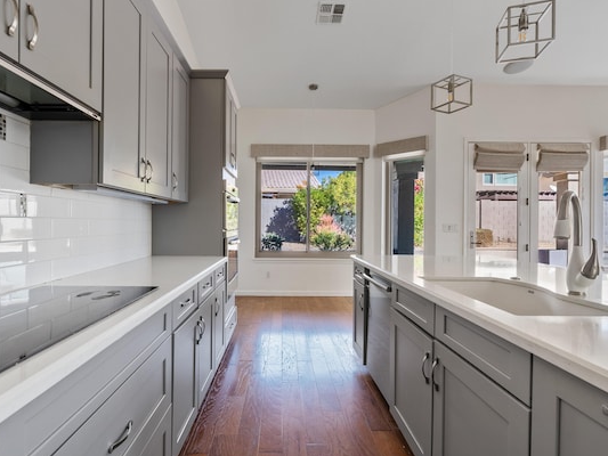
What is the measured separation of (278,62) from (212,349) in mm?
3201

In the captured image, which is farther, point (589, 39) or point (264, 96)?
point (264, 96)

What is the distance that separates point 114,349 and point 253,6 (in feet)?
10.2

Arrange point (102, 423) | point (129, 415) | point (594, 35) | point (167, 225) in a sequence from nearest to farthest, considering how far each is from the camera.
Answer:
point (102, 423) < point (129, 415) < point (167, 225) < point (594, 35)

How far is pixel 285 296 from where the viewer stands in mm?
5174

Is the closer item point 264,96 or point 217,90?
point 217,90

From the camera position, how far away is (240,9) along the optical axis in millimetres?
2983

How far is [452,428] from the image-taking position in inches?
50.6

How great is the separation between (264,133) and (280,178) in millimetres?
729

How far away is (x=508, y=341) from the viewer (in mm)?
963

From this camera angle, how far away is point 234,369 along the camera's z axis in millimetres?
2640

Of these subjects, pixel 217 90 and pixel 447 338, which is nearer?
pixel 447 338

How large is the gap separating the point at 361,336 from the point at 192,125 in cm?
219

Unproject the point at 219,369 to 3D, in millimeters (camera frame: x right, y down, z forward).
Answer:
(-671, 1115, 2611)

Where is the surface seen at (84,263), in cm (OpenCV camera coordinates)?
(-117, 19, 171)

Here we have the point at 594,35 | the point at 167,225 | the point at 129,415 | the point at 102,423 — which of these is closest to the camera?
the point at 102,423

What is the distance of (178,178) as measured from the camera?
2422mm

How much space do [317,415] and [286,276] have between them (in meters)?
3.21

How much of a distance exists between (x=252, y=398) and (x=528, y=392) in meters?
1.78

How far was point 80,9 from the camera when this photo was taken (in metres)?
1.18

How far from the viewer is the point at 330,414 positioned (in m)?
2.10

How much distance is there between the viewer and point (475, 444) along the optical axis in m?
1.14

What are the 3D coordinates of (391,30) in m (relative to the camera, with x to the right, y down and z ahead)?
(0.85, -1.96, 3.35)
